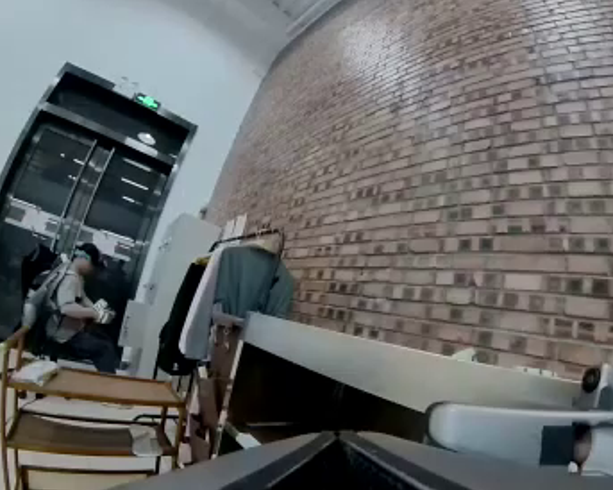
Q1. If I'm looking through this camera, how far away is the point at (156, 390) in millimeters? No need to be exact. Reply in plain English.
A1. Maybe 1008 mm.

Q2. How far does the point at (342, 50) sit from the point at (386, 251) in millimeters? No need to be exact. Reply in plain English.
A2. Straight line: 2249 mm.

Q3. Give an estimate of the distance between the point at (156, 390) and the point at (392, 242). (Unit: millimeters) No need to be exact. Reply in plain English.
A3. Close to 1213 mm.

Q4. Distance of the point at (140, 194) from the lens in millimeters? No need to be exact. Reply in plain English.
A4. It's about 3342 mm away.

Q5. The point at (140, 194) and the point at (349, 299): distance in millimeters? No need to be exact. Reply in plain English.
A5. 3356 mm

